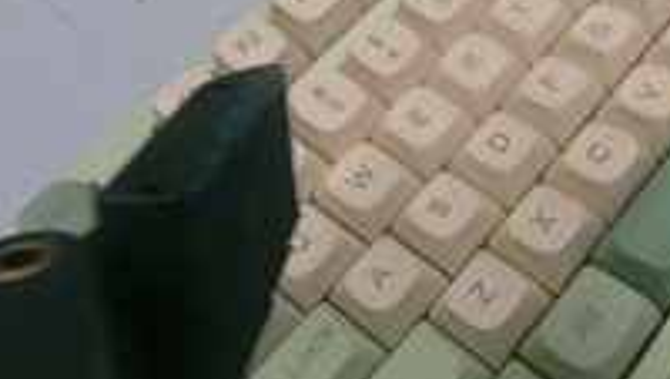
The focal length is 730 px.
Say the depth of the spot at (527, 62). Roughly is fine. 16 centimetres
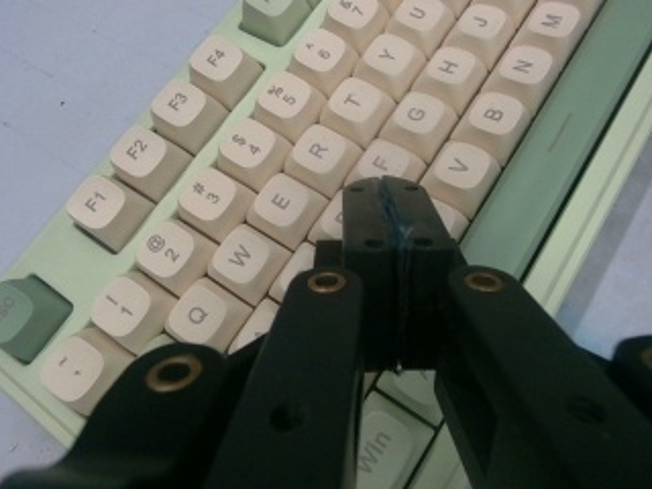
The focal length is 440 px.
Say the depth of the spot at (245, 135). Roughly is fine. 13 centimetres
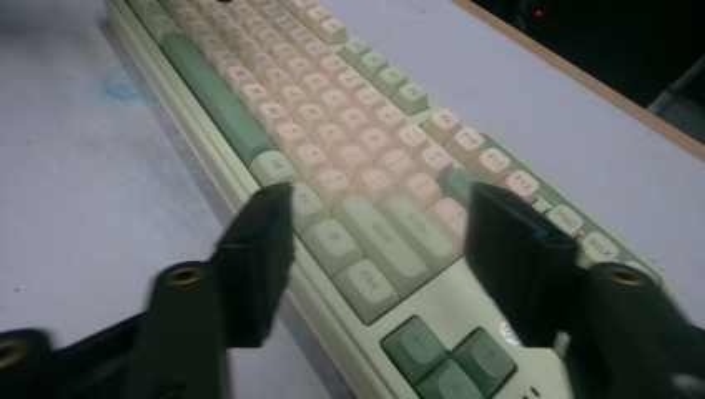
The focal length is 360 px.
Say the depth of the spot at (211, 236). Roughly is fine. 17 centimetres
